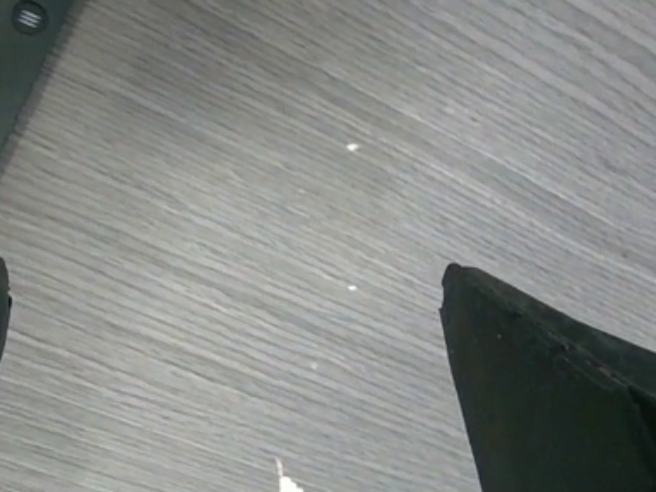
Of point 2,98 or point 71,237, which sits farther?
point 71,237

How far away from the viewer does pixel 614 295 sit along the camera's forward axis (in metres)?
0.247

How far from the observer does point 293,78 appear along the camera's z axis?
19.1 centimetres

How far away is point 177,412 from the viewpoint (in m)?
0.238

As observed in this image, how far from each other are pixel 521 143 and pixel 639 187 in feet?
0.136

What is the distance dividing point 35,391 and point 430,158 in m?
0.139

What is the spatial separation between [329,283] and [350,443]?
0.065 metres

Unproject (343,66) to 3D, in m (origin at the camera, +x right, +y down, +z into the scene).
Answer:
(0.004, -0.047, 0.192)

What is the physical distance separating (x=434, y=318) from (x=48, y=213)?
4.75 inches

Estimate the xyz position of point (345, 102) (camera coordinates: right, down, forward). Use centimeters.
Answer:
(0.4, -3.8, 19.7)

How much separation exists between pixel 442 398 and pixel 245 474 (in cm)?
7.1

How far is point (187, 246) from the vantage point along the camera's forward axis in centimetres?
20.9

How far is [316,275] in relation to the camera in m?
0.222

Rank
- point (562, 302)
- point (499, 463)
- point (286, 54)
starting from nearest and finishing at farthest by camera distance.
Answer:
point (499, 463) → point (286, 54) → point (562, 302)

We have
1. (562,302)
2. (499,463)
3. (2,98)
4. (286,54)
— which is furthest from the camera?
(562,302)

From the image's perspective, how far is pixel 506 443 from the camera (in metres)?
0.122

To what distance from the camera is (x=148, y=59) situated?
18.1 cm

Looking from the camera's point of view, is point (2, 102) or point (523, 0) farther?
point (523, 0)

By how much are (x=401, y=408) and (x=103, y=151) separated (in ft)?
0.429

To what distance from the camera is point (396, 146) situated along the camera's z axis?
0.207 metres

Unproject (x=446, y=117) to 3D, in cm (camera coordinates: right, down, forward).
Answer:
(3.2, -3.5, 20.5)

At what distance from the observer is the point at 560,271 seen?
238mm

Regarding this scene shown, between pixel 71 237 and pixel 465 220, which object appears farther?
pixel 465 220
